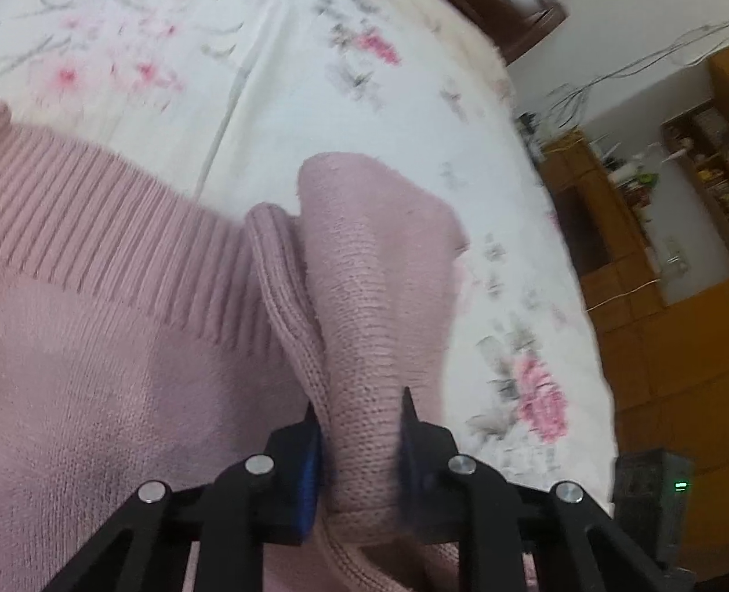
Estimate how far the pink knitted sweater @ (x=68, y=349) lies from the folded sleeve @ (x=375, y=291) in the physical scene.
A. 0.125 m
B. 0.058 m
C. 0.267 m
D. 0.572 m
A
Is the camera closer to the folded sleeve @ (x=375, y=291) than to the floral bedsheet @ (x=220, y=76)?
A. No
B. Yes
B
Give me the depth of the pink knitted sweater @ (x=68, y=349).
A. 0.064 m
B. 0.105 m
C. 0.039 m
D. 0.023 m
B
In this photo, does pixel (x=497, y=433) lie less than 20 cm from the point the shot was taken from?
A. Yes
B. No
B
